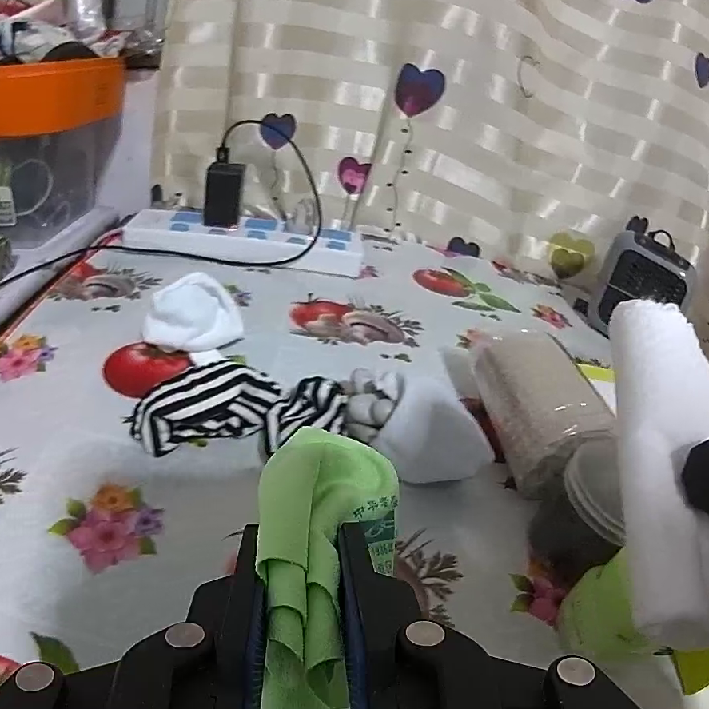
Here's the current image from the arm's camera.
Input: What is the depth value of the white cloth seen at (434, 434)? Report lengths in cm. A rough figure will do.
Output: 27 centimeters.
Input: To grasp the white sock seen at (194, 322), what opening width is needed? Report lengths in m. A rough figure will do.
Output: 0.07 meters.
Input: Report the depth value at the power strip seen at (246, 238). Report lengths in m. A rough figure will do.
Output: 0.48 meters.
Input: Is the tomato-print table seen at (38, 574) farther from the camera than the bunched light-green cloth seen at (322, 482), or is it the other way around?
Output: The tomato-print table.
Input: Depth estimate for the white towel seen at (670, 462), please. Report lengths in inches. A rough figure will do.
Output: 4 inches.
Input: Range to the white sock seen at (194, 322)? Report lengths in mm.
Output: 333 millimeters.
